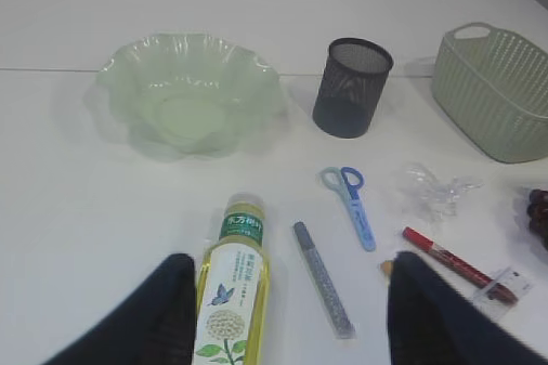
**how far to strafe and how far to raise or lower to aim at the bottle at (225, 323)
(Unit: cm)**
4.8 centimetres left / 19.6 centimetres down

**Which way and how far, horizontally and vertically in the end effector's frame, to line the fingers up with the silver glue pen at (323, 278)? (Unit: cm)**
3.4 centimetres right / 22.9 centimetres down

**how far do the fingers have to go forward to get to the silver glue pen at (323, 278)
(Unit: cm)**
33.4 centimetres

